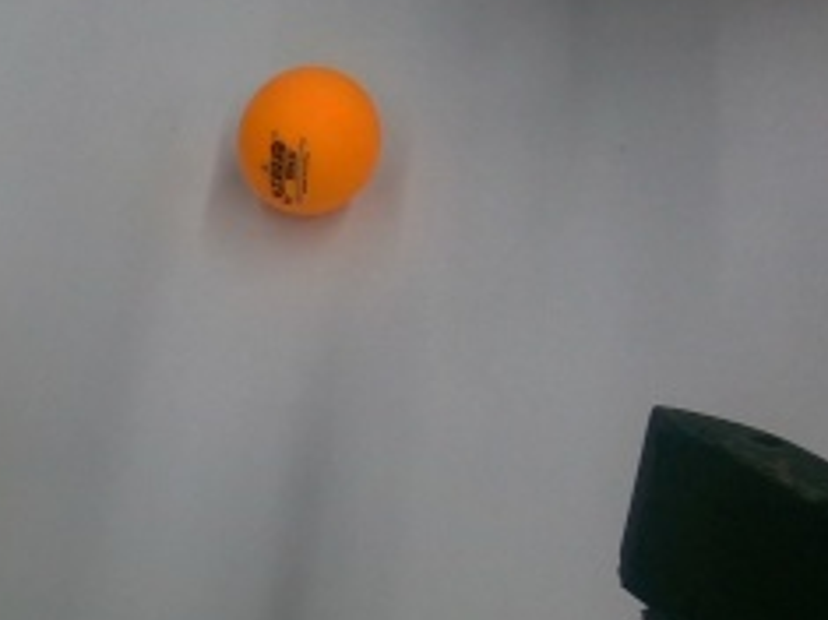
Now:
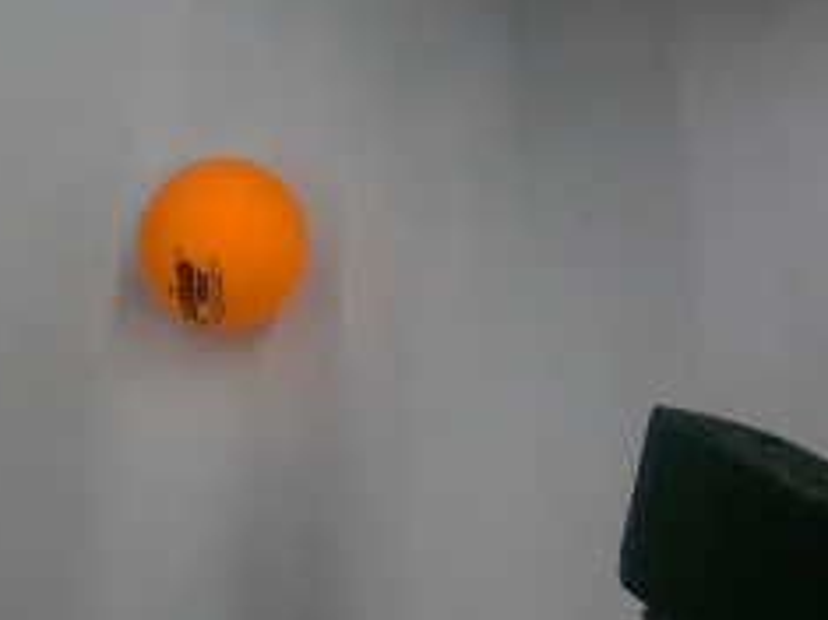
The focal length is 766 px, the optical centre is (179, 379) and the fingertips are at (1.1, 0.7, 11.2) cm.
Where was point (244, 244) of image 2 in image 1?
[329, 132]
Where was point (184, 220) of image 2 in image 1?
[280, 110]
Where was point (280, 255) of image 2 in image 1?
[358, 144]
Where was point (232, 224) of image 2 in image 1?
[320, 115]
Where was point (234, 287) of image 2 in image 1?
[317, 166]
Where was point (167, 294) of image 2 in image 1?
[259, 172]
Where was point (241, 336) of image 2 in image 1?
[316, 227]
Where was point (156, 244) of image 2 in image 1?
[254, 130]
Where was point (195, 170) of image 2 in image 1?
[293, 74]
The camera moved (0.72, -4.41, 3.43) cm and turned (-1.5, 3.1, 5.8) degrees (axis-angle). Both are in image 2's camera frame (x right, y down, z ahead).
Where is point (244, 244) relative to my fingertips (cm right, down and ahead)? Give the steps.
Match in image 1: (329, 132)
Lens distortion: small
Without the rotation = (329, 132) rotated by (1.5, -3.1, -5.8) degrees = (261, 100)
Shift in y = 100 - 244 = -144 px
Pixels from centre = 100 - 379 = -279 px
Depth = (focal length · move down - pixels from centre · move ahead) / shift = (766 · (-4.41) - (-279) · 3.43) / (-144) = (-3378.06 - (-956.97)) / (-144) = -2421.09 / (-144) = 16.8 cm
Right of the camera = (x - centre x) · depth / focal length = (244 - 179) · 16.8 / 766 = 1.4 cm
Down from the camera = (y - centre y) · depth / focal length = (244 - 379) · 16.8 / 766 = -3.0 cm
From the fingertips = (right, down, depth) - fingertips = (1.4, -3.0, 16.8) - (1.1, 0.7, 11.2) = (0.3, -3.7, 5.6) cm
Is that point where the fingertips would close? no
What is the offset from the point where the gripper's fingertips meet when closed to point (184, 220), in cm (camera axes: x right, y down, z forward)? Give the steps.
Match in image 1: (280, 110)
Lens distortion: small
Without the rotation = (280, 110) rotated by (1.5, -3.1, -5.8) degrees = (210, 82)
Shift in y = 82 - 220 = -138 px
Pixels from centre = 82 - 379 = -297 px
Depth = (focal length · move down - pixels from centre · move ahead) / shift = (766 · (-4.41) - (-297) · 3.43) / (-138) = (-3378.06 - (-1018.71)) / (-138) = -2359.35 / (-138) = 17.1 cm
Right of the camera = (x - centre x) · depth / focal length = (184 - 179) · 17.1 / 766 = 0.1 cm
Down from the camera = (y - centre y) · depth / focal length = (220 - 379) · 17.1 / 766 = -3.5 cm
From the fingertips = (right, down, depth) - fingertips = (0.1, -3.5, 17.1) - (1.1, 0.7, 11.2) = (-1.0, -4.2, 5.9) cm
Is that point where the fingertips would close? no
